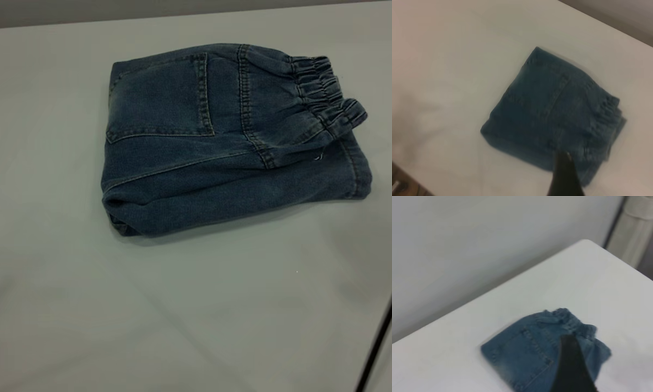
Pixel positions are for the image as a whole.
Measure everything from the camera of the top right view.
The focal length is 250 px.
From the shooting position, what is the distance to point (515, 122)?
1.823 ft

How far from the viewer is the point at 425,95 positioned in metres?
0.614

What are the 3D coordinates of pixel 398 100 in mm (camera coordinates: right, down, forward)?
(-299, 1, 617)

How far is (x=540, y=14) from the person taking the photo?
2.151 feet

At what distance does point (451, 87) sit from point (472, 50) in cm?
11.0

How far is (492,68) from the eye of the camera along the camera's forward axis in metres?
0.620

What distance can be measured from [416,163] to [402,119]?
11.3 centimetres

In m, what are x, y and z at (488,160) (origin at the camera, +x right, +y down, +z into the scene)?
(-0.071, 0.134, 0.555)

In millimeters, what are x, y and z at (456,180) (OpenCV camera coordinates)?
(-139, 175, 548)

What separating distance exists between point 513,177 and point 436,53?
367 mm

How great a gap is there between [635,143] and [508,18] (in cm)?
43.3

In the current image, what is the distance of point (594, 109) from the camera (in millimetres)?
558

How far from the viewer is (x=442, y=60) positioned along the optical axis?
25.14 inches

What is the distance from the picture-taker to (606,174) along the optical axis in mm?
527

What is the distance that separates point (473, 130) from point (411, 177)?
0.168 m

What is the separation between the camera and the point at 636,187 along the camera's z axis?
1.689ft

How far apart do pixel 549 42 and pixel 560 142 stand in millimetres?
251

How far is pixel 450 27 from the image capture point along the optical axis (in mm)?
666
